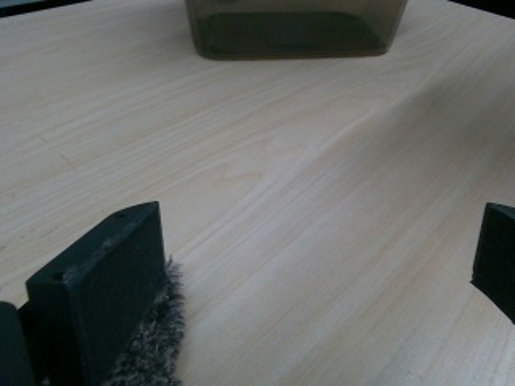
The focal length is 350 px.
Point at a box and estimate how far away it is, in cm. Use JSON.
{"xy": [293, 28], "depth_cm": 31.1}
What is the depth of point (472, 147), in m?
0.25
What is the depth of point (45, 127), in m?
0.24
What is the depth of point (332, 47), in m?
0.33
